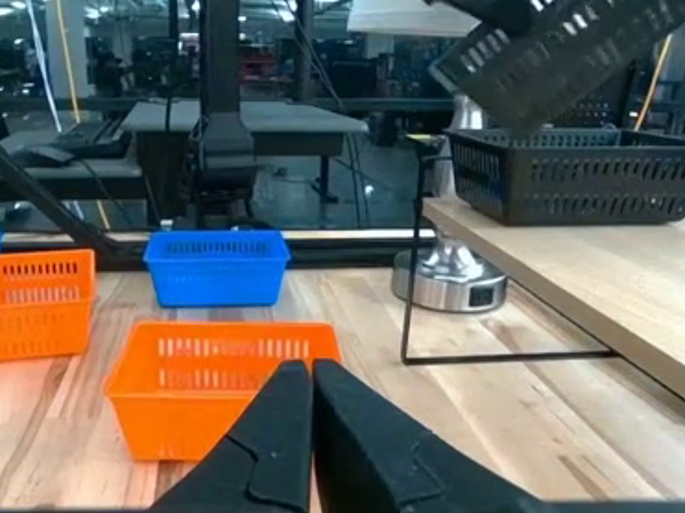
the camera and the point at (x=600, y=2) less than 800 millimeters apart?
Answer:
yes
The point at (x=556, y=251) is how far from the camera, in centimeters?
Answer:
36.7 centimeters
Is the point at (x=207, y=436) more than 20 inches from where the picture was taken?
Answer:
no
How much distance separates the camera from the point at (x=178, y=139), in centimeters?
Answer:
103.0 centimeters
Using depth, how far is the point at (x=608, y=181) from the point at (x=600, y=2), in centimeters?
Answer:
13.8 centimeters
